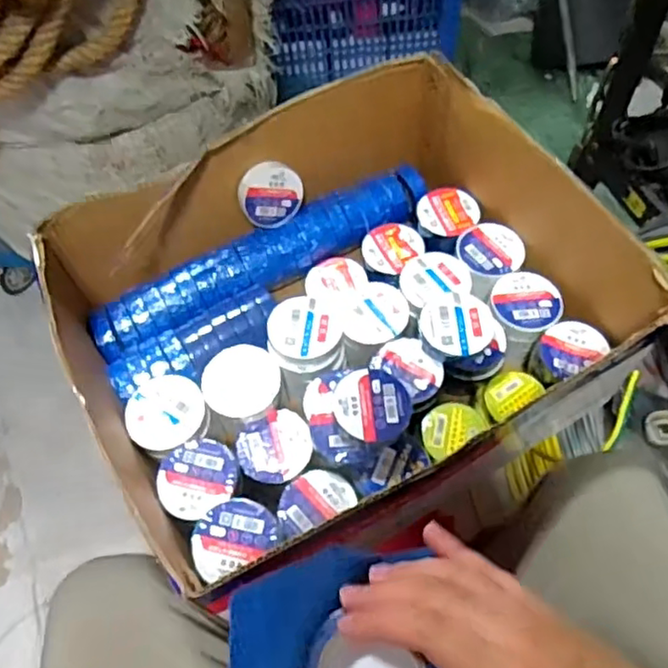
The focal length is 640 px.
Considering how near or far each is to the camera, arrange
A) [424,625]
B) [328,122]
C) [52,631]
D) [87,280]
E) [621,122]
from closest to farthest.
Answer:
1. [424,625]
2. [52,631]
3. [87,280]
4. [328,122]
5. [621,122]

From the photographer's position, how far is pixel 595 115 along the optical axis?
82.9cm

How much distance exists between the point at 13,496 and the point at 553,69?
140.5 cm

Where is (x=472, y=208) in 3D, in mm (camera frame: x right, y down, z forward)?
(147, -133, 682)

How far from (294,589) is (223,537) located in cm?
17.2

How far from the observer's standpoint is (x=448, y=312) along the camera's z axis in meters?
0.596

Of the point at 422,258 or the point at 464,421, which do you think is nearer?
the point at 464,421

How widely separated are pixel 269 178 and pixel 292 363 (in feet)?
0.638

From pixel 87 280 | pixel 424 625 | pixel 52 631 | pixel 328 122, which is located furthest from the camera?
pixel 328 122

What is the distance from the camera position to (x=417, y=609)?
28.6 centimetres

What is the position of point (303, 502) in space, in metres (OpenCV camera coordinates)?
(-0.026, 0.142, 0.543)

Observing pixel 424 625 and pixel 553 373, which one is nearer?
pixel 424 625

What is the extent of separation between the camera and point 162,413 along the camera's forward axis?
0.565m

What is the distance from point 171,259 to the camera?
699 millimetres

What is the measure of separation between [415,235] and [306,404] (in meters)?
0.232

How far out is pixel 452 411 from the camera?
1.880 feet

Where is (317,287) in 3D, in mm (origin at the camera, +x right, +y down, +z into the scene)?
(-18, -49, 687)

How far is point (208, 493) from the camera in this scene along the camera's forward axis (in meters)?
0.527

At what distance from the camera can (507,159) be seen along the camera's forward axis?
0.613m

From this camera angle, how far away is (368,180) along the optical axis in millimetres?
697

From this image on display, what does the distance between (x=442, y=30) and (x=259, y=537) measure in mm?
1180

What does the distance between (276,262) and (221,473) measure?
0.240 m

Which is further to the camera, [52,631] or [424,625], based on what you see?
[52,631]
